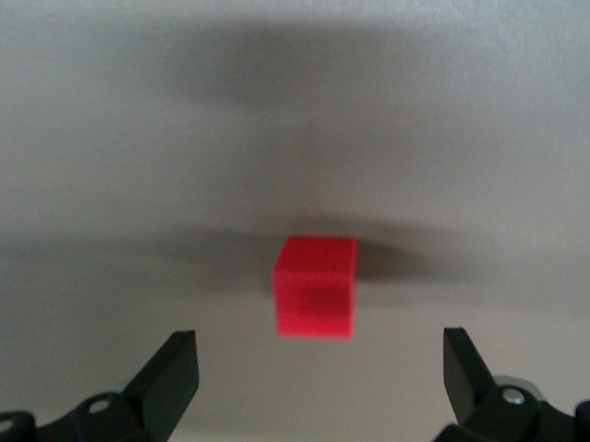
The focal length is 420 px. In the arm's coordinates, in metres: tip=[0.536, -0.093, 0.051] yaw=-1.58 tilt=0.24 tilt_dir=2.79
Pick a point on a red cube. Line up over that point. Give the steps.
Red cube: pixel (316, 266)
Where the gripper would land: (327, 301)
Gap right in the picture ≈ -0.005 m
Gap up in the picture ≈ 0.014 m
Picture right, in the arm's axes = (cos(yaw), sin(yaw)) = (cos(-1.58), sin(-1.58)) = (-0.009, -1.000)
Picture up, in the arm's axes = (-sin(yaw), cos(yaw)) = (1.000, -0.009)
Move = gap right × picture right + gap up × picture up = -0.005 × (-0.009, -1.000) + 0.014 × (1.000, -0.009) = (0.014, 0.005) m
Goal = tip + move = (0.536, -0.093) + (0.014, 0.005) = (0.550, -0.088) m
Length of the move = √(0.014² + 0.005²) = 0.015 m
Already lined up (within 0.02 m)? 0.015 < 0.02, so yes
